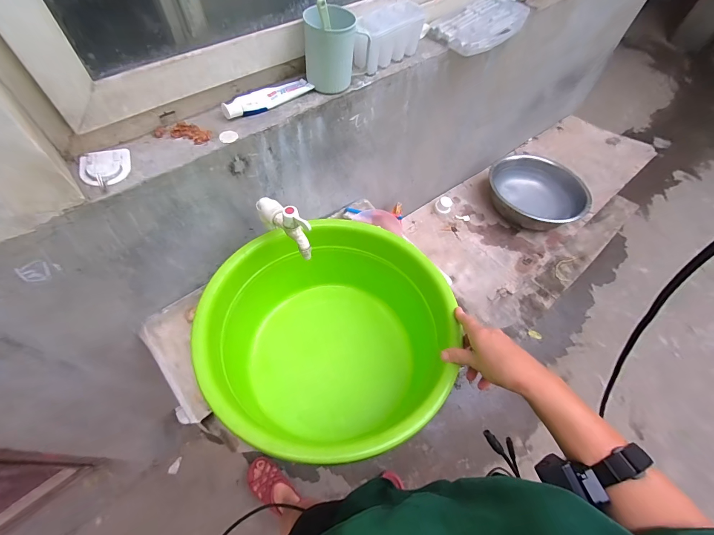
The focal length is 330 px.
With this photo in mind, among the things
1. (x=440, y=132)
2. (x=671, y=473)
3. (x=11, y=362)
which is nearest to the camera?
(x=11, y=362)

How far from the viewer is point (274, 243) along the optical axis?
25.33 inches

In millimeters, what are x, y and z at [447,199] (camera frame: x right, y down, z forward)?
(330, -249, 1208)

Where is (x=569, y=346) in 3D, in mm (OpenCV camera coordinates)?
(1020, 379, 1589)

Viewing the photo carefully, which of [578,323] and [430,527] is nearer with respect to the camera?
[430,527]

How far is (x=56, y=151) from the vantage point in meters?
0.448

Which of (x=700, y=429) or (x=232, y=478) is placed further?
(x=700, y=429)

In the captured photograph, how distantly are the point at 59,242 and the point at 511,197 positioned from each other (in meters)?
1.361

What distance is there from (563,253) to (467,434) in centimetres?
81.5

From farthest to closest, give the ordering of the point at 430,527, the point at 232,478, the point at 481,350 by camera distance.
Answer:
the point at 232,478, the point at 481,350, the point at 430,527

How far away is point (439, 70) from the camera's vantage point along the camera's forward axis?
2.452 ft

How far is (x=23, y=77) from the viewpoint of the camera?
0.389 metres

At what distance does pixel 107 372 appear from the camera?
2.244ft

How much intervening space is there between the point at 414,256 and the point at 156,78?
48.8 centimetres

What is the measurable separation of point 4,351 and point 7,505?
0.780 meters

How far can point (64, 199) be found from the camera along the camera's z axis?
417 mm

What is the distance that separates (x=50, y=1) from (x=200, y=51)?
164 millimetres

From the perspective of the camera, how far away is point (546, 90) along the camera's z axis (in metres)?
1.356

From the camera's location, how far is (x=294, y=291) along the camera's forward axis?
2.337ft

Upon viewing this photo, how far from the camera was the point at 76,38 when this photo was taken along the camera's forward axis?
0.396 m

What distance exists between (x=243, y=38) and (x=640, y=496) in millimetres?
751

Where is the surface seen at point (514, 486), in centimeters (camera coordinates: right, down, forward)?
(16.8, 23.3, 35.3)

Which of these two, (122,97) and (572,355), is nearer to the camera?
(122,97)
